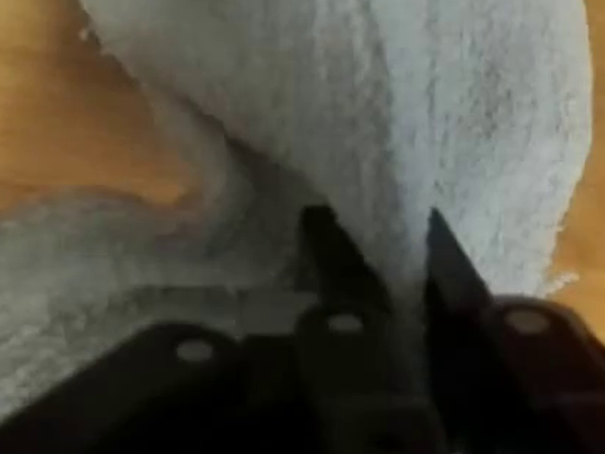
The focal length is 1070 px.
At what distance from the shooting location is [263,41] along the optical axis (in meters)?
0.17

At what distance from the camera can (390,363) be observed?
12.3 centimetres

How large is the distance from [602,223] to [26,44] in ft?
0.66

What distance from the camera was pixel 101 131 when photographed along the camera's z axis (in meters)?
0.33

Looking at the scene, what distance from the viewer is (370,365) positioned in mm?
122

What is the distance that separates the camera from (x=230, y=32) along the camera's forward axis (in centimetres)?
16.7

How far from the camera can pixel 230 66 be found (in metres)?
0.17

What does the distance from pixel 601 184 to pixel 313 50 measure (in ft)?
0.74

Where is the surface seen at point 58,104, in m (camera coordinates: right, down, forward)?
(-0.076, -0.038, 0.325)

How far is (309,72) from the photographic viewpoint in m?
0.16

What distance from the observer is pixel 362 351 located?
125 millimetres

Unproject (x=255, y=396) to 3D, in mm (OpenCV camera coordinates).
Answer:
(-6, 19, 123)

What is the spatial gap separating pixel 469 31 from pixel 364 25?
0.02m

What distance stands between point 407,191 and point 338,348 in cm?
4.2

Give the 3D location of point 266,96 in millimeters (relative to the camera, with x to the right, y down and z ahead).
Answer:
(-6, -20, 167)

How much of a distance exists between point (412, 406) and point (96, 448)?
3.1 centimetres

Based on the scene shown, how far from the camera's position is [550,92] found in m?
0.18
